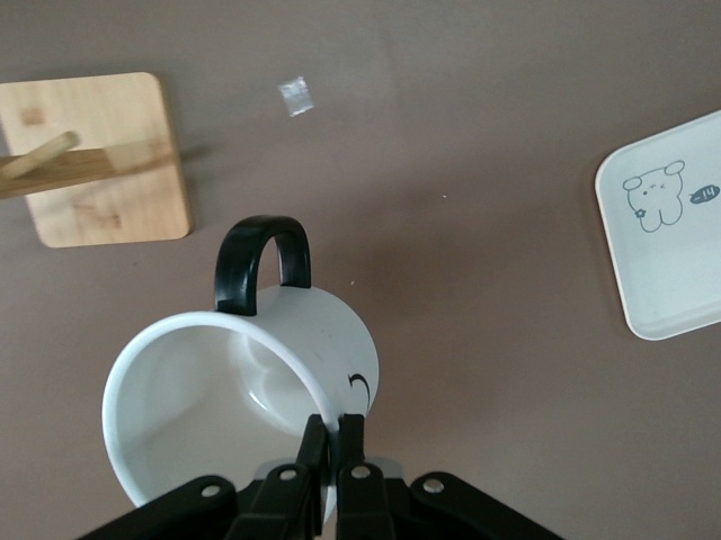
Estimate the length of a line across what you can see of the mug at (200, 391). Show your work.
Actual size ~ 10.4 cm
Edge pixels: (108, 451), (342, 302)
Size in the image = sqrt((342 - 108)**2 + (451 - 302)**2) = 277 px
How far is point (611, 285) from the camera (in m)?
0.467
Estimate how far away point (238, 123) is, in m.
0.420
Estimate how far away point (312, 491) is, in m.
0.120
